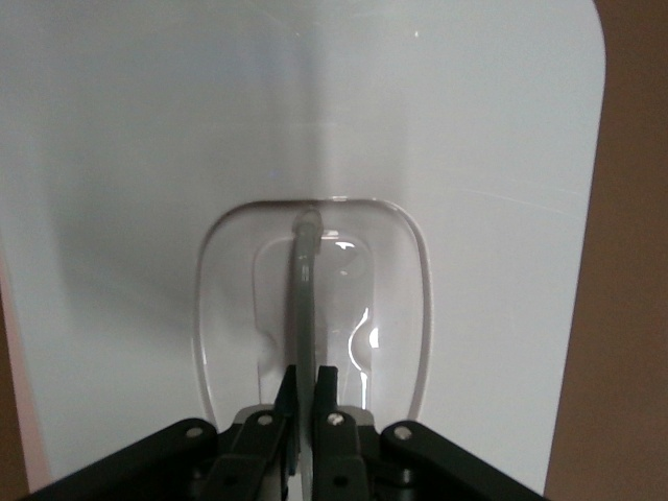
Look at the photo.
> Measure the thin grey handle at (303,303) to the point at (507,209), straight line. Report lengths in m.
0.108 m
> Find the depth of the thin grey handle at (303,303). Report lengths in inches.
6.8 in
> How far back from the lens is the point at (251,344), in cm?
20.6 cm
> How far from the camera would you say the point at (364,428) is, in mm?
122 mm
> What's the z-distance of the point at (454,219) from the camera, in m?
0.194 m
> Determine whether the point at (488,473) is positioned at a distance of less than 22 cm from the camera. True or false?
true
